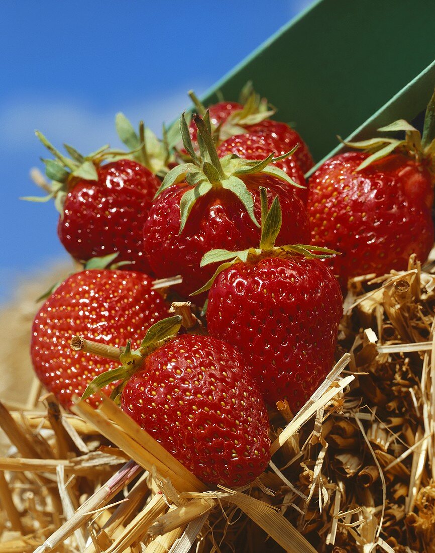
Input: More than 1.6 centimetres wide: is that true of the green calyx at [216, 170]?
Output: yes
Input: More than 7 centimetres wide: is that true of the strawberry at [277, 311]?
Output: no
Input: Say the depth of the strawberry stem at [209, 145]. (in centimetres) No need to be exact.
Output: Estimated at 24 centimetres.
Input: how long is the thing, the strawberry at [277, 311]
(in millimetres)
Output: I'd guess 56 millimetres.
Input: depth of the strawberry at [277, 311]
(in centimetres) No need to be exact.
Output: 22 centimetres or so.
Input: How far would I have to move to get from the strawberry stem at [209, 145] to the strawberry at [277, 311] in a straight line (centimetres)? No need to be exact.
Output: I'd say 5 centimetres.
